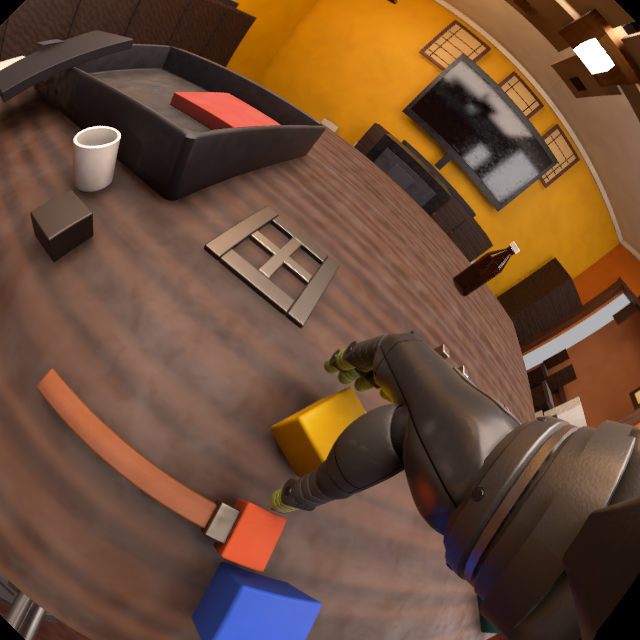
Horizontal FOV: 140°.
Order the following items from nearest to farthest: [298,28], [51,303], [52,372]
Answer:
[52,372] → [51,303] → [298,28]

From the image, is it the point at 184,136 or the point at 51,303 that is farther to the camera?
the point at 184,136

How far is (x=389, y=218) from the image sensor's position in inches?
24.69

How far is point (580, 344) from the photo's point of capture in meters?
2.819

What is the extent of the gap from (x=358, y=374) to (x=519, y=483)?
0.581ft

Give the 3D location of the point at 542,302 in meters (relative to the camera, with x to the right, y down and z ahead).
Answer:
(3.154, -0.248, 2.772)

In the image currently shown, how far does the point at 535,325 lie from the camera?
3.018m

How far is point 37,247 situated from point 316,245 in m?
0.338

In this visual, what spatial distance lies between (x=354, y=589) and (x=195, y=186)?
0.463m

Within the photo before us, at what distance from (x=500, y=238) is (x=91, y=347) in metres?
4.418

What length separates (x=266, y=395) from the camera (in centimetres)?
21.4

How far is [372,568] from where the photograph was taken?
17.0 cm

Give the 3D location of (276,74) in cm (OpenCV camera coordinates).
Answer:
(-65.4, -369.1, 267.5)

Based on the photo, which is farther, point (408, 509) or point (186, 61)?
point (186, 61)

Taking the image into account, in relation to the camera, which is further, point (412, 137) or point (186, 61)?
point (412, 137)

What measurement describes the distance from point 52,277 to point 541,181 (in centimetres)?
437.4

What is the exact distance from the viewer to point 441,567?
20.2 centimetres

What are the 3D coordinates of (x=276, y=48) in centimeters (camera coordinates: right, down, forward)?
(-63.3, -395.2, 230.3)

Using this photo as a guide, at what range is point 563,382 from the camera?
8.295 feet

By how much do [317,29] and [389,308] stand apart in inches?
172.72

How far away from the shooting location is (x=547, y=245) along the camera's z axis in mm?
2892

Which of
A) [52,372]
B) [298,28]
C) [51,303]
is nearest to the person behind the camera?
[52,372]

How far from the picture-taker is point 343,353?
19.0 centimetres
